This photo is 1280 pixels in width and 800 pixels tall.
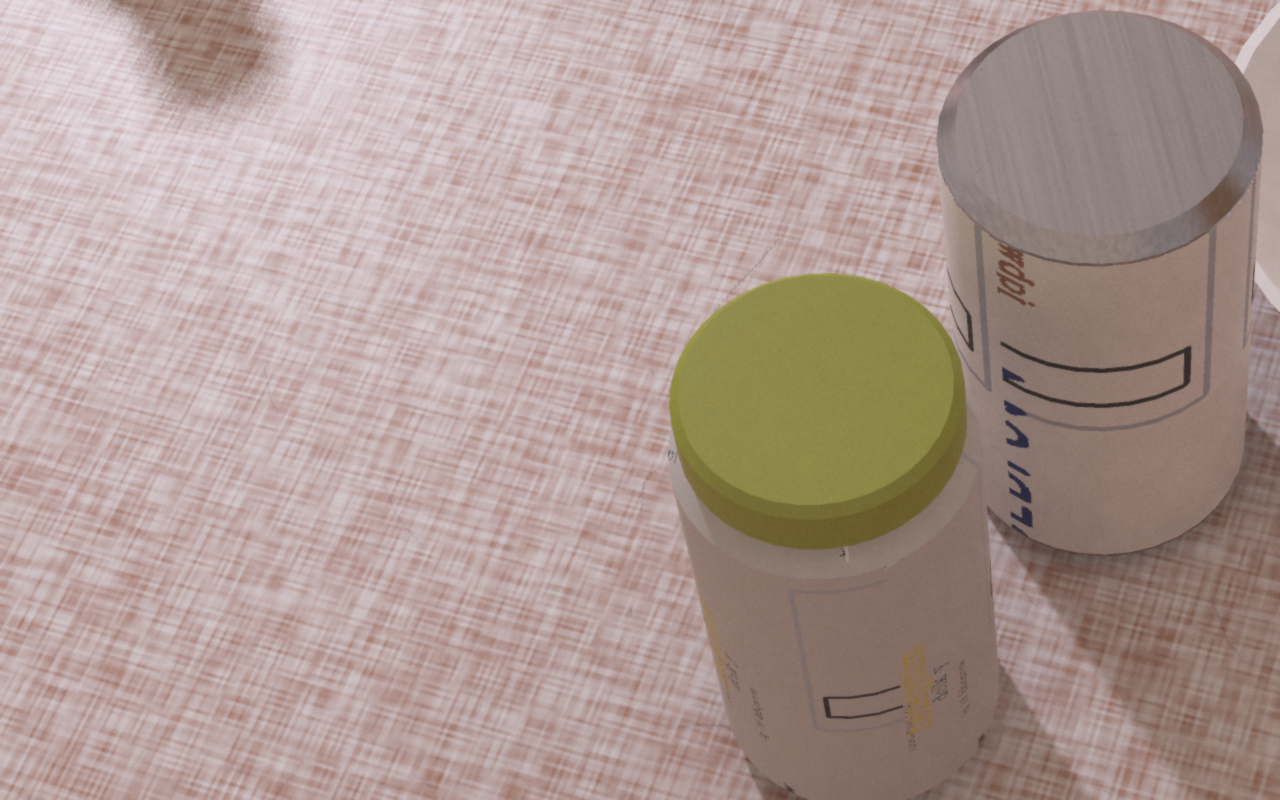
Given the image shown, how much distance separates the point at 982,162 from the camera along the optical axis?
0.603 meters

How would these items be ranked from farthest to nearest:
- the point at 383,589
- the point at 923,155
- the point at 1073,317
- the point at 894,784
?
the point at 923,155
the point at 383,589
the point at 894,784
the point at 1073,317

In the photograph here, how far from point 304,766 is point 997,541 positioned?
169 mm

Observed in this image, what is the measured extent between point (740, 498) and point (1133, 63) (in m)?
0.130

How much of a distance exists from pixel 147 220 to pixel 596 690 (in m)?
0.191

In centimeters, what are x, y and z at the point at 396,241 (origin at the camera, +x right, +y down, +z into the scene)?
(-6.3, -4.1, 76.8)

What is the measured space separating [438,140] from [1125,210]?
0.246 metres

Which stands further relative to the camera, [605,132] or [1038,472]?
[605,132]

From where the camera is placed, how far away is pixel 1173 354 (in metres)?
0.620

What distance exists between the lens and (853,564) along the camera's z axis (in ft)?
1.875

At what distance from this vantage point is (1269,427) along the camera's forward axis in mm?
702

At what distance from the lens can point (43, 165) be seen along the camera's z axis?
0.798 meters

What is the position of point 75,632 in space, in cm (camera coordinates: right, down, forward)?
(-13.6, 5.6, 71.5)

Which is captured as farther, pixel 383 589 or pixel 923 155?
pixel 923 155

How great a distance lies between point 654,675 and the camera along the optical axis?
687mm

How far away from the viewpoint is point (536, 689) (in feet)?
2.261

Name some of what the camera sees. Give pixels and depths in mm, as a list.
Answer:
- jar (838,535): 564 mm

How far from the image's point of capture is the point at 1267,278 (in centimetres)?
67.4
